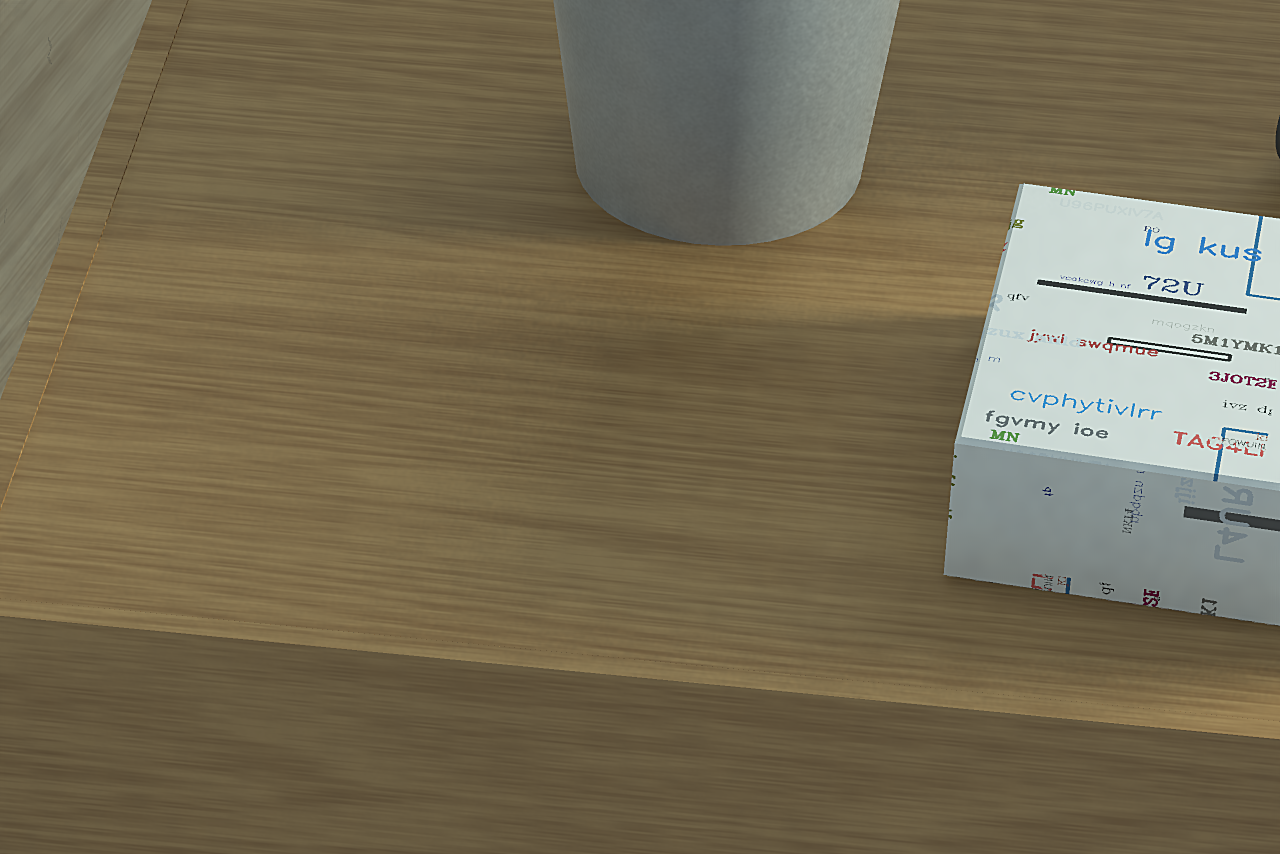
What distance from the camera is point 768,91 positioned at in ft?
2.406

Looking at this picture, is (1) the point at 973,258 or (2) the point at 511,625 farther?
(1) the point at 973,258

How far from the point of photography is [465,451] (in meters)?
0.711

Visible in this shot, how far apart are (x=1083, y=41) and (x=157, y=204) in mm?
171

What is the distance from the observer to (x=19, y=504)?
0.698m

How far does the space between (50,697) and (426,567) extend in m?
0.061

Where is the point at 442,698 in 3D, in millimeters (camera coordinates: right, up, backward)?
(-30, -41, -677)

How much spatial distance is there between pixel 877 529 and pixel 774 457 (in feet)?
0.077

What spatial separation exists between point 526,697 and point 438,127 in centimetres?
14.3

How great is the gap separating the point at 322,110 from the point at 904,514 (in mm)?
146

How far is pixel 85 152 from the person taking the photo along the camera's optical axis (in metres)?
1.511

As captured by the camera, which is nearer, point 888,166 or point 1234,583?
point 1234,583

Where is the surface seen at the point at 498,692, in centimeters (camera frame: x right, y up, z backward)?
(-2.1, -4.0, -67.5)

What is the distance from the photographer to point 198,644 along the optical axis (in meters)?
0.676

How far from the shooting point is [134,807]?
2.291 feet

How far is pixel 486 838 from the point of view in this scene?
693 millimetres

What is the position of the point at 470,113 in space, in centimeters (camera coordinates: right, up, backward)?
(-3.0, 5.5, -78.6)

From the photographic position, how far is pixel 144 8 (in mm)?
1534

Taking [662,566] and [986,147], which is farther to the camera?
[986,147]

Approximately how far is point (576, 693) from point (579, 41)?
12.4cm

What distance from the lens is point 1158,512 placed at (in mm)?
673
